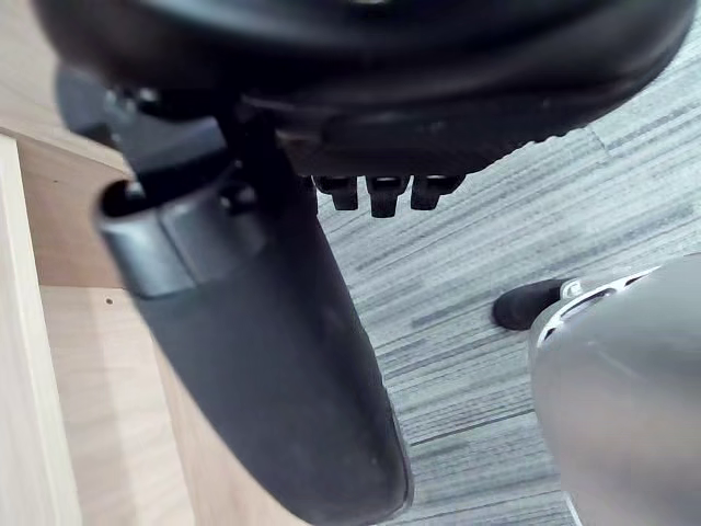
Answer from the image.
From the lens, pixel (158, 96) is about 4.3 centimeters away.
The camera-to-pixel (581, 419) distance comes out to 13.6 centimeters.
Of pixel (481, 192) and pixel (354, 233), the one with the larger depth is pixel (354, 233).
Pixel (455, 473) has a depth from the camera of 56.2 centimeters.
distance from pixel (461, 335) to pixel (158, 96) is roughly 58.5 centimeters
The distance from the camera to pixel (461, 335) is 57.2 centimeters.
